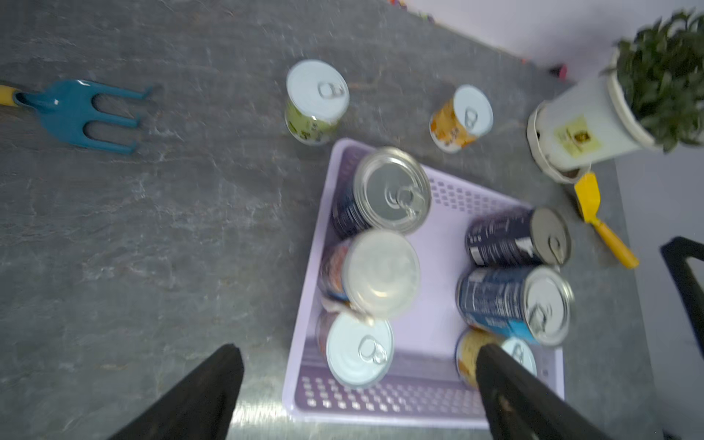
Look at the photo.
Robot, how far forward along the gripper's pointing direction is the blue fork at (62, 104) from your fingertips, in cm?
Roughly 22.3 cm ahead of the tips.
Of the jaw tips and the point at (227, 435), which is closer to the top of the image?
The jaw tips are nearer the top of the image than the point at (227, 435).
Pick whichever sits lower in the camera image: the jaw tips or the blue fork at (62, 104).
In the camera image, the jaw tips appear lower than the blue fork at (62, 104).
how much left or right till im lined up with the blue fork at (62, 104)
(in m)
About 0.311 m to the left.
